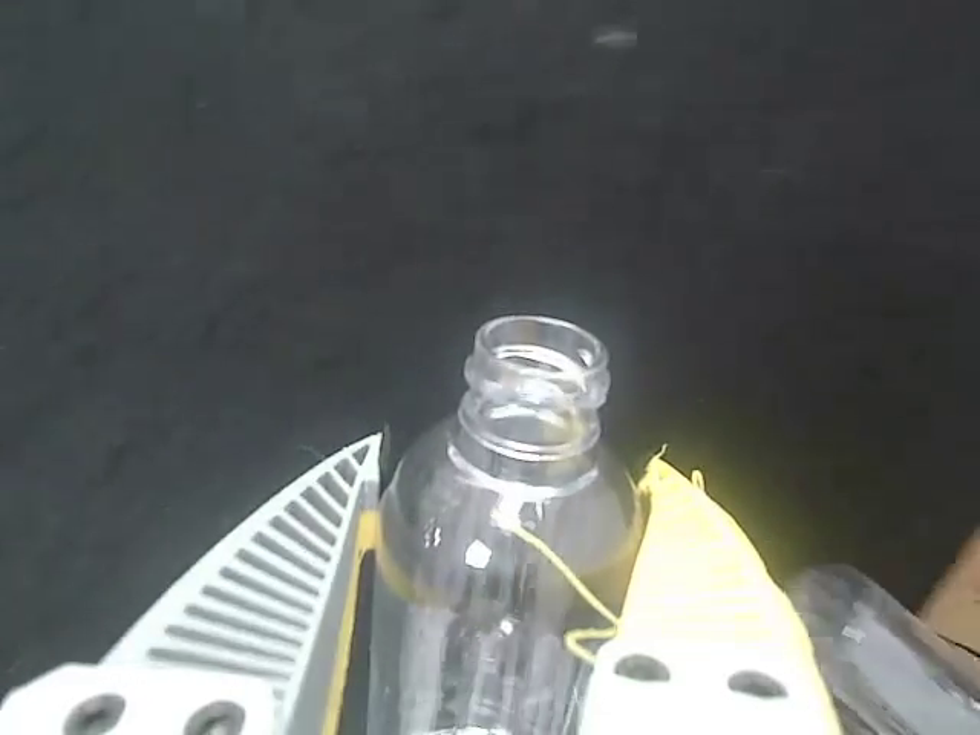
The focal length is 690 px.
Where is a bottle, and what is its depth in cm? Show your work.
Pixel: (475, 611)
Endpoints: (380, 519), (638, 540)
Apparent span = √((638 − 380)² + (540 − 519)²) = 259 px
Actual span ≈ 4.2 cm
Distance = focal length × actual span / apparent span = 690 × 4.2 / 259 = 11.2 cm
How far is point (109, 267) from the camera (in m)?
0.214
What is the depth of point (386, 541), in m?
0.115
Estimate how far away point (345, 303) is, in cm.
21.6
